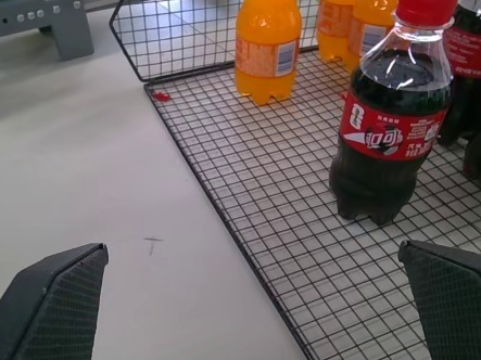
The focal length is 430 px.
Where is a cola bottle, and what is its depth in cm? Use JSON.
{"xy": [397, 100], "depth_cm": 24.6}
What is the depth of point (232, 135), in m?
0.406
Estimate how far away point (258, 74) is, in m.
0.408
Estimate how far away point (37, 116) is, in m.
0.432
